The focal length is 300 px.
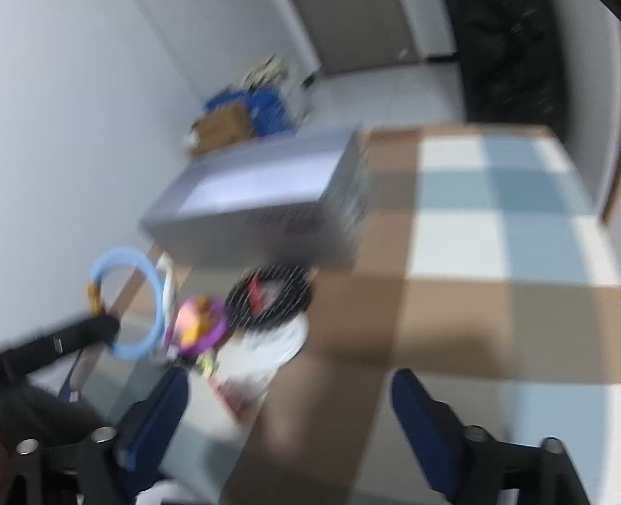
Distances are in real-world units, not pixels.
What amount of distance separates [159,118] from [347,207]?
1.209 metres

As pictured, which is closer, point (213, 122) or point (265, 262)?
point (265, 262)

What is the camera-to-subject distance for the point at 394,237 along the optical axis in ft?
0.676

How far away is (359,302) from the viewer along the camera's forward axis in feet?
0.581

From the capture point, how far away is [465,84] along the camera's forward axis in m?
0.456

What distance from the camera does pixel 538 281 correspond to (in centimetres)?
14.0

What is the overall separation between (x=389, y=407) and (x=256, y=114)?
4.329 ft

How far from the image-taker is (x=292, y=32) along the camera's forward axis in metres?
1.983

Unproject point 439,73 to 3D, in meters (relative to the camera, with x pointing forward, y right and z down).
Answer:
(1.681, 0.900, -1.265)

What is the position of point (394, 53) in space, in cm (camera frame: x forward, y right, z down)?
(194.2, 67.7, -159.1)

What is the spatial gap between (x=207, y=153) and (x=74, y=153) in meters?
0.537

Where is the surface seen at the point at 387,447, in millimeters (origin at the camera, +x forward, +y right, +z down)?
(113, 37, 87)

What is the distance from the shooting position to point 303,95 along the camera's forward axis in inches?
60.58

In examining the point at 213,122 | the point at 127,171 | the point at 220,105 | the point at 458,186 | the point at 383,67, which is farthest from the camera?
the point at 383,67

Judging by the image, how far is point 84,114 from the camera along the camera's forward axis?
2.482 ft

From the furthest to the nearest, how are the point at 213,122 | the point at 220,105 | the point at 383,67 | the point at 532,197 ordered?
the point at 383,67
the point at 220,105
the point at 213,122
the point at 532,197

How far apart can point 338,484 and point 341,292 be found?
0.373ft

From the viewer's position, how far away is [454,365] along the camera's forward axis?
0.130 meters

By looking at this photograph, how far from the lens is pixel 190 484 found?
4.78 inches

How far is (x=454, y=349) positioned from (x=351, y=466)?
77 mm

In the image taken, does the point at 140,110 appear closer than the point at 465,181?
No

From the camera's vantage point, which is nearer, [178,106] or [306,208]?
[306,208]

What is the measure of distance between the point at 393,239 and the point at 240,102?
1.154 m
